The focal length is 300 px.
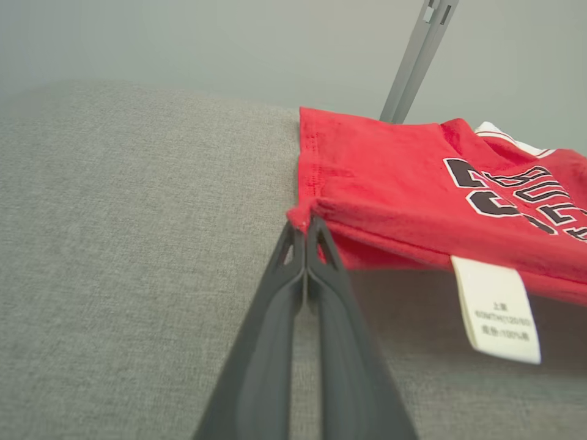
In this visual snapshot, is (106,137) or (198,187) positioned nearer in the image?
(198,187)

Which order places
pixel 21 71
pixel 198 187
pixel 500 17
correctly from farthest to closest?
pixel 21 71 → pixel 500 17 → pixel 198 187

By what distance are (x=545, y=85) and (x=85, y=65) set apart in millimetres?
1031

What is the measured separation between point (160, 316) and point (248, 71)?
606 millimetres

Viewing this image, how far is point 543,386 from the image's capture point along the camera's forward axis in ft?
0.554

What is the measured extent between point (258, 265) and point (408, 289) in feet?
0.325

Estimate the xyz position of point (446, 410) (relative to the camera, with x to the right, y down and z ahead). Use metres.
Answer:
(0.079, 0.098, 0.153)

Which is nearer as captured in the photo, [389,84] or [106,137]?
[106,137]

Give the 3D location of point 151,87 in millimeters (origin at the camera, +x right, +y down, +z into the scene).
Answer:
(-174, -164, 362)

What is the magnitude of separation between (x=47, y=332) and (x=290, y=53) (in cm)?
62.6

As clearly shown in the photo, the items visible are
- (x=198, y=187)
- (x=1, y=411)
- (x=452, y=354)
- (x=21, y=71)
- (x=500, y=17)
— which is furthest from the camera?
(x=21, y=71)

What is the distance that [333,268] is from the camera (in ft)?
0.273

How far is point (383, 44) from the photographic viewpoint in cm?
59.8

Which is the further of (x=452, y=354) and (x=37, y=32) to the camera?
(x=37, y=32)

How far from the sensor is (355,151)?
273 millimetres

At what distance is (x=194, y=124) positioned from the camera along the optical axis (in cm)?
30.1

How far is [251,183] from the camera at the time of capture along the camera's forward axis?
0.244 metres

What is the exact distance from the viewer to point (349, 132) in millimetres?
299

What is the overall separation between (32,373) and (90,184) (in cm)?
13.1

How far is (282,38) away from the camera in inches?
23.29

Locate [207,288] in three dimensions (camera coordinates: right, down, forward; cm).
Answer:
(-4.9, 3.9, 17.5)

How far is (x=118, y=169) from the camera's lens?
23.2 cm
